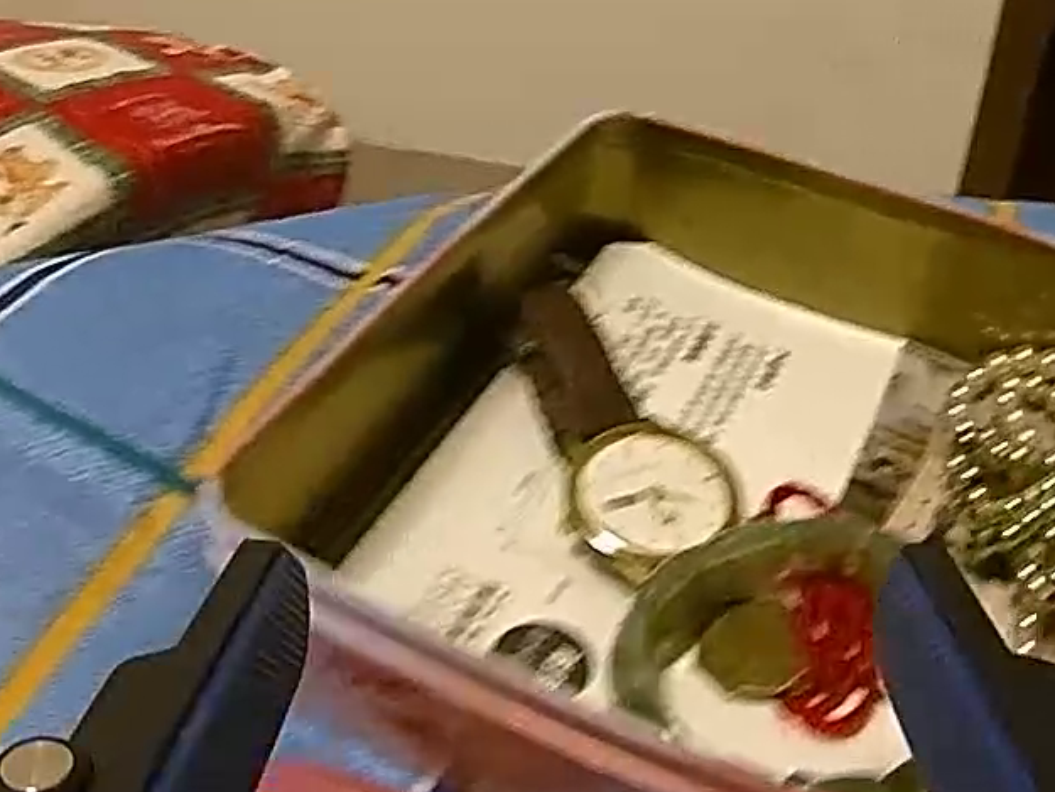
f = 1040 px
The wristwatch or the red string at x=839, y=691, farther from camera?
The wristwatch

